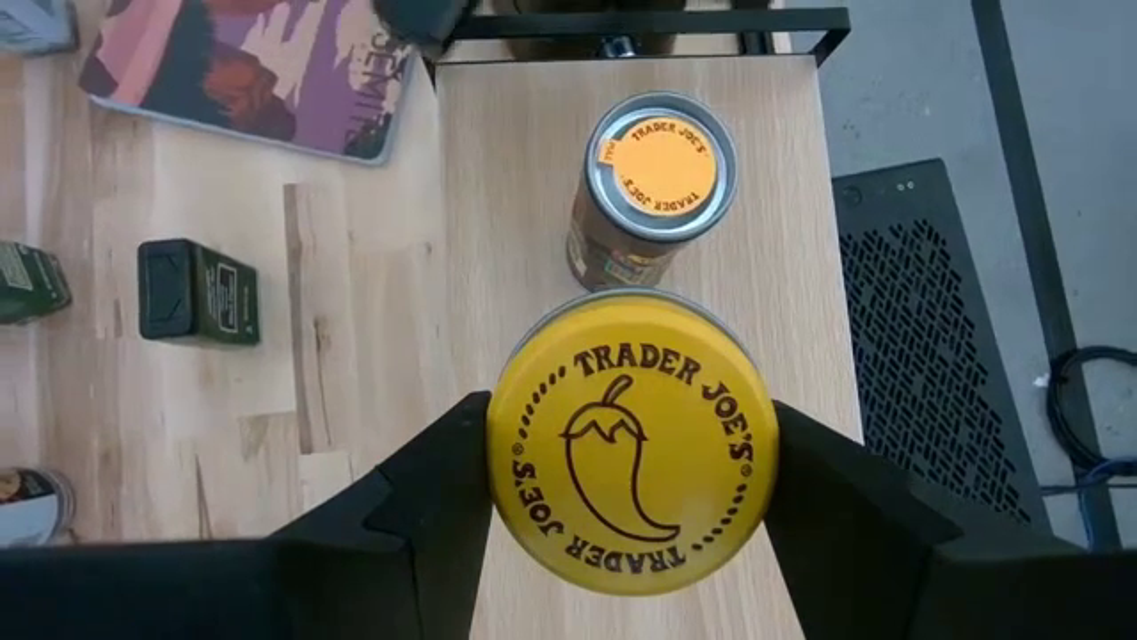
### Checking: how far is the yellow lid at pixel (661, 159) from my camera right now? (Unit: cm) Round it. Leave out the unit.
18

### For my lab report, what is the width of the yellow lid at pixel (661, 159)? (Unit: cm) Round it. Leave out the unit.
3

